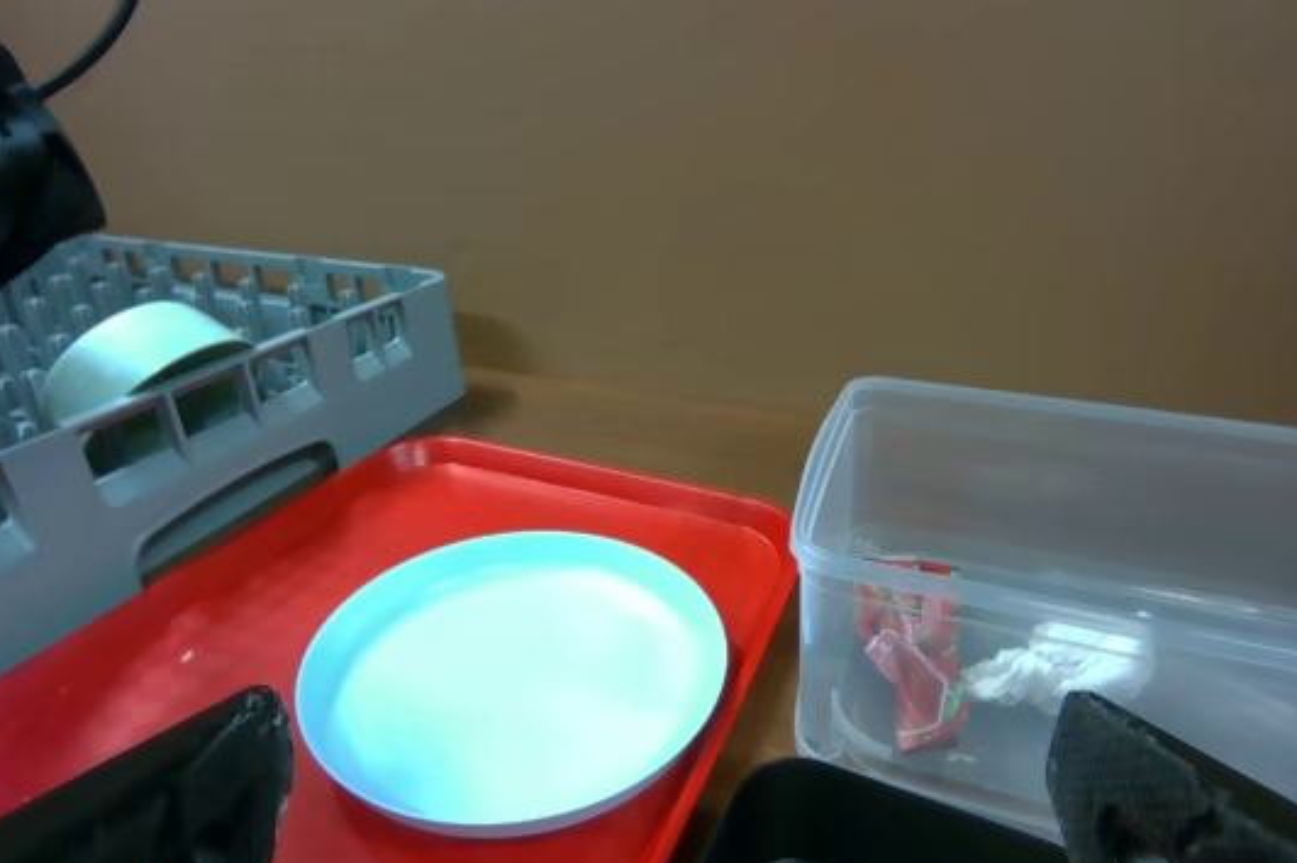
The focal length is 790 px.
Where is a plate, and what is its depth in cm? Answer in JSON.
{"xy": [513, 671], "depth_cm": 36.1}
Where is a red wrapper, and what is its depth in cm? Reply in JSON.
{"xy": [908, 630], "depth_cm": 27.5}
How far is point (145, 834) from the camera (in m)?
0.070
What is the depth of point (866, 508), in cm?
44.6
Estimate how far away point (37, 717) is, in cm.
33.6
